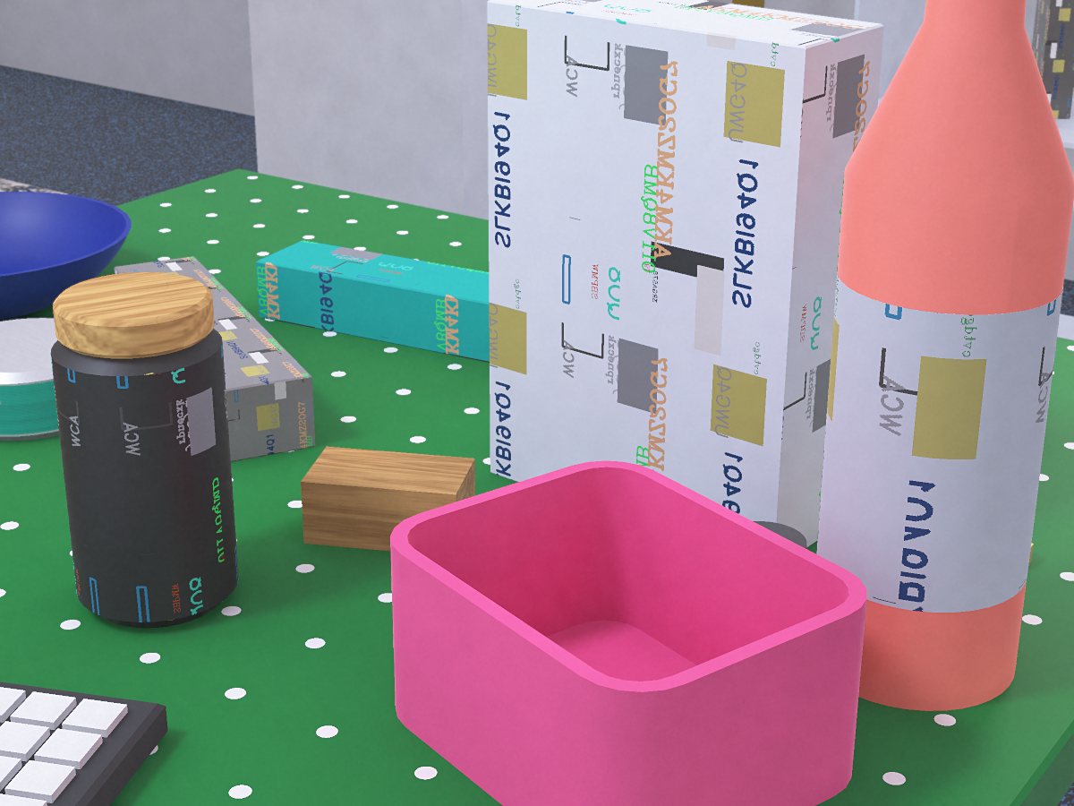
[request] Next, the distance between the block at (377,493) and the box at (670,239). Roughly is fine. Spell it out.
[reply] One hundred sixty millimetres
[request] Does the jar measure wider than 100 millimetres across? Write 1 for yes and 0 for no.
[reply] 0
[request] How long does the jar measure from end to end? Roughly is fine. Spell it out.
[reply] One hundred thirty-six millimetres
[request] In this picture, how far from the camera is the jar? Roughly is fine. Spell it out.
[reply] Six hundred forty-eight millimetres
